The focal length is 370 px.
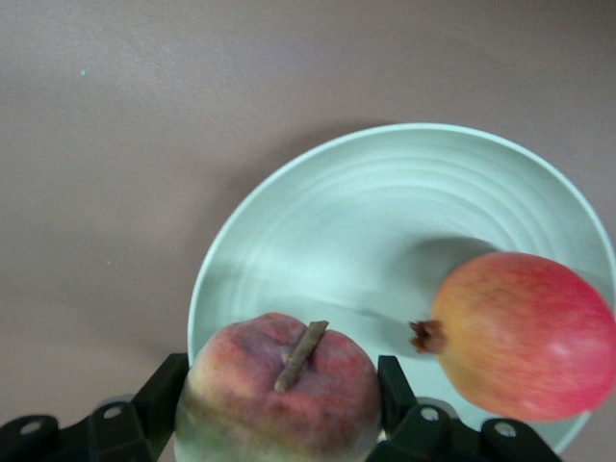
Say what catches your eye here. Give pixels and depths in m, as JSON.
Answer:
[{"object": "peach", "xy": [279, 390], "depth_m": 0.124}, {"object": "red fruit", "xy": [524, 331], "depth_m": 0.147}]

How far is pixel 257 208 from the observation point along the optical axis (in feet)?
0.599

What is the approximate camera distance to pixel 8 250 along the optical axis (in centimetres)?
20.4

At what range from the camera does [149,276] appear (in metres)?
0.210

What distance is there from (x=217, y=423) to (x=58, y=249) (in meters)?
0.149

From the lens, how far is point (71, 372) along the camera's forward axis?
0.222m

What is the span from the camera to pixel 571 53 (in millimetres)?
190

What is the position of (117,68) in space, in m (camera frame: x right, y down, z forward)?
(-0.097, -0.082, 0.185)

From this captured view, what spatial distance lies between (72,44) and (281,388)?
19.0cm

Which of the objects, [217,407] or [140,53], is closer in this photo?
[217,407]

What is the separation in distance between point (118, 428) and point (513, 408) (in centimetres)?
14.9

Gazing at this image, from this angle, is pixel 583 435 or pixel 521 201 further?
pixel 583 435

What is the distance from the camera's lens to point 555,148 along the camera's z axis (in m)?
0.200

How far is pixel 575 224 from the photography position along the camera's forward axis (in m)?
0.186

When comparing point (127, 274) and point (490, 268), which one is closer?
point (490, 268)

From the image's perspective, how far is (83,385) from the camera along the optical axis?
224 millimetres

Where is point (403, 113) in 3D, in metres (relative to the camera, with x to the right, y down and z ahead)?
(0.049, -0.062, 0.194)
